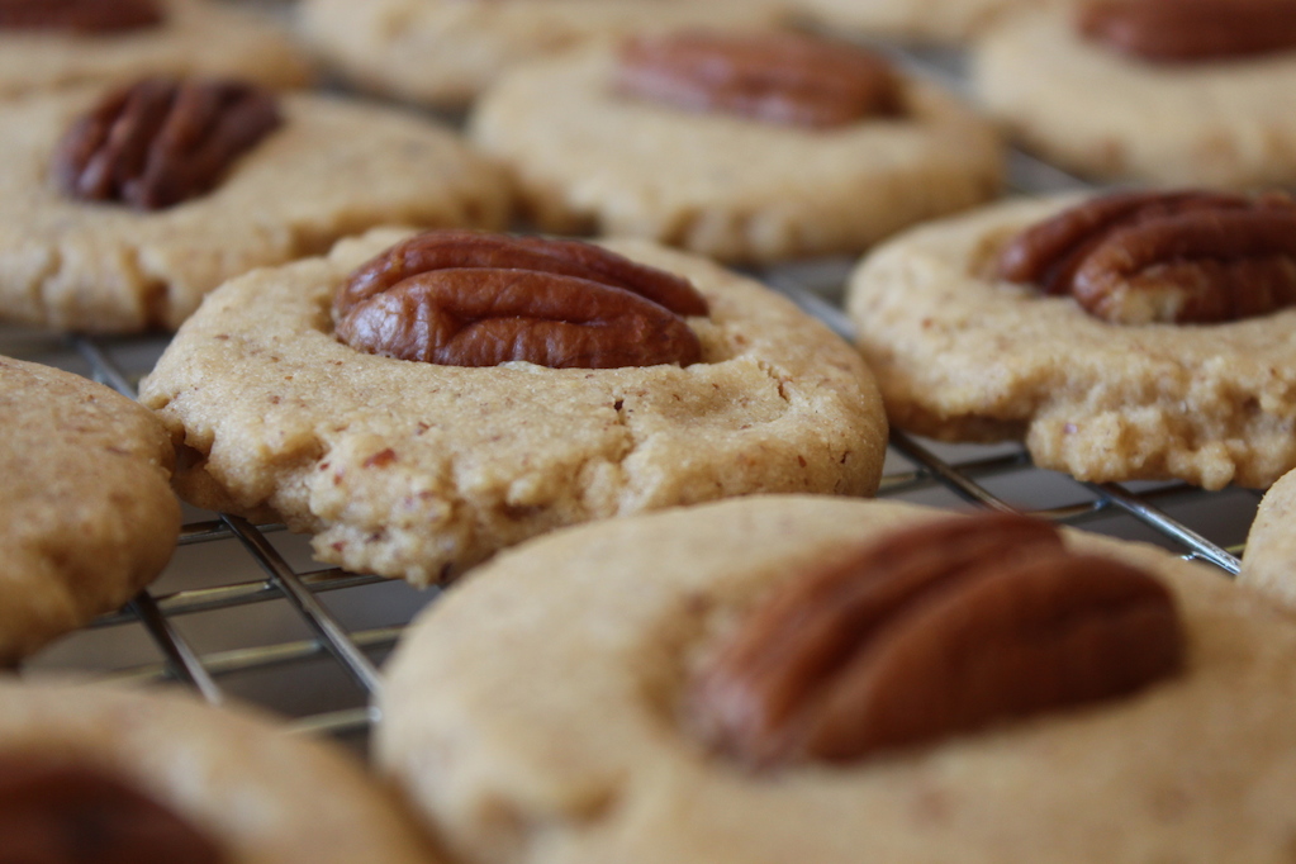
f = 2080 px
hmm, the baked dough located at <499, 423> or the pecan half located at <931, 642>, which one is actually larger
baked dough
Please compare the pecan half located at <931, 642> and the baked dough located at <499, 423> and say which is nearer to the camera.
pecan half
